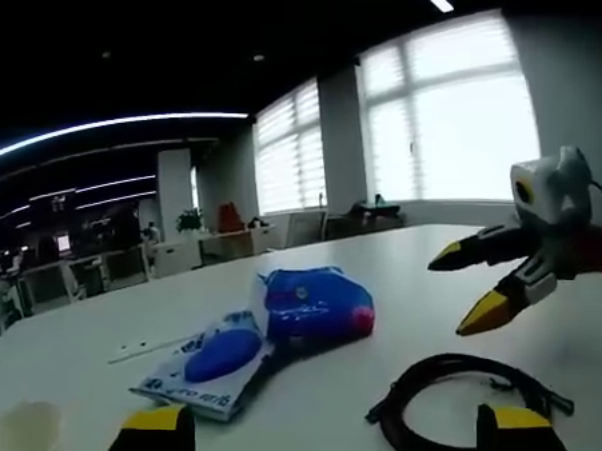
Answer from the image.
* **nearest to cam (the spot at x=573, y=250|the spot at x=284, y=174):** The spot at x=573, y=250
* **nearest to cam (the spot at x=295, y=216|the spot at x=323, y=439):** The spot at x=323, y=439
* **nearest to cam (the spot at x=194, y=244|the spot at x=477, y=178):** The spot at x=477, y=178
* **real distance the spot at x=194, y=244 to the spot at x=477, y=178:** 10.1 ft
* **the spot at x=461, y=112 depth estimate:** 6.3 ft
